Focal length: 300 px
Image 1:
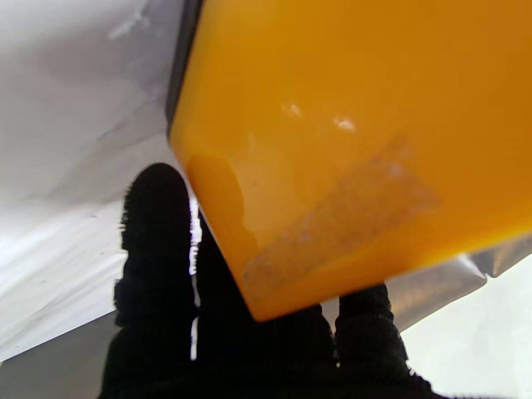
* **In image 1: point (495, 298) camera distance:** 40.3 cm
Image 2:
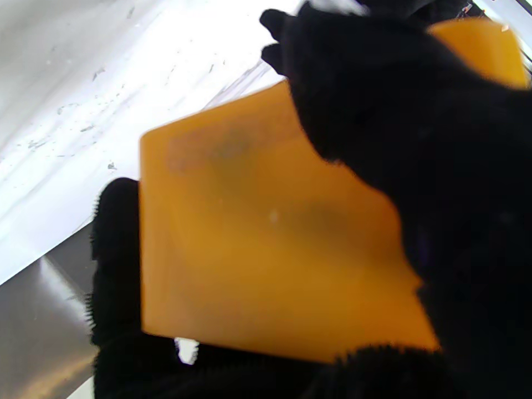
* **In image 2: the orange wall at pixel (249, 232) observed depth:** 8.7 cm
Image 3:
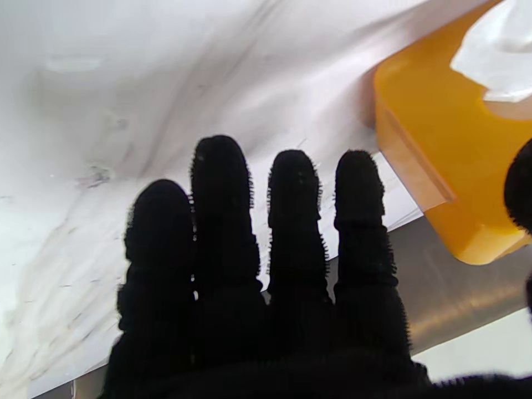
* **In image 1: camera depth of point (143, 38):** 8.0 cm
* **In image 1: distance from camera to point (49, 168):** 10.9 cm
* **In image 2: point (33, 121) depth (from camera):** 27.6 cm
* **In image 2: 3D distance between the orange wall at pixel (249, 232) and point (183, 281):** 2.7 cm
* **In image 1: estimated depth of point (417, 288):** 40.1 cm
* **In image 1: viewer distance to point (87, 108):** 9.2 cm
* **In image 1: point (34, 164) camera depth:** 10.4 cm
